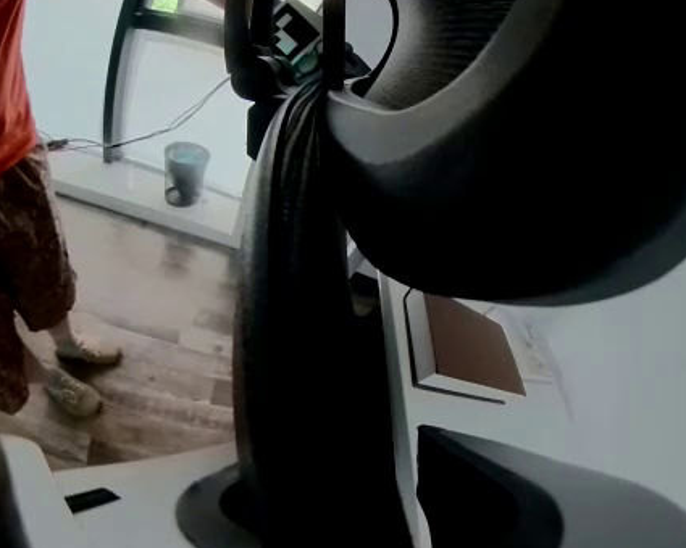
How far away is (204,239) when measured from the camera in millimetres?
1321

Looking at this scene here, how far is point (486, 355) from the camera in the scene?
1.084ft

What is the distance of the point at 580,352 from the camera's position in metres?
0.445

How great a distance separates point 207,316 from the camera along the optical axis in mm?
1026

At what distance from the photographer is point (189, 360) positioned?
85.6cm

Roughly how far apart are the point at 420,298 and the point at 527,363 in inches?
12.66

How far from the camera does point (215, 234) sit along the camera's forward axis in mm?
1304

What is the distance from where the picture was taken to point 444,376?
260 millimetres

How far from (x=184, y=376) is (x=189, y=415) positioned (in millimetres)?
150

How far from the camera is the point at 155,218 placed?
1.175 metres

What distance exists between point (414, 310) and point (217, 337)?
36.71 inches

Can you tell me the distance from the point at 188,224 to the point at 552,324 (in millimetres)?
1642

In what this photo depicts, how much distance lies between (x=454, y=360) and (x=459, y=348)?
27mm

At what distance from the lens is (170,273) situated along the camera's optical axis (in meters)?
1.073

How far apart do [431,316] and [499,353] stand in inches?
6.58

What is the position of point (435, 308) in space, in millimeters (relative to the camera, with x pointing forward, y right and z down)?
(335, 134, 50)

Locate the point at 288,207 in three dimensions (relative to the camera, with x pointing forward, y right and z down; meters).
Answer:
(0.090, -0.020, -0.025)

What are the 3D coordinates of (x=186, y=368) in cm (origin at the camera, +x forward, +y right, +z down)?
(82.8, -61.2, 34.7)
